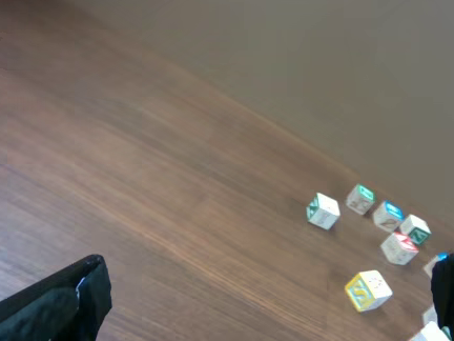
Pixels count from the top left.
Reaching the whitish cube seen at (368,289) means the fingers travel 9 centimeters to the right, 21 centimeters down and 18 centimeters forward.
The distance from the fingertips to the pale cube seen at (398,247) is 40 centimeters.
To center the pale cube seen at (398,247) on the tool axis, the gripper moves 16 centimeters to the right and 24 centimeters down.
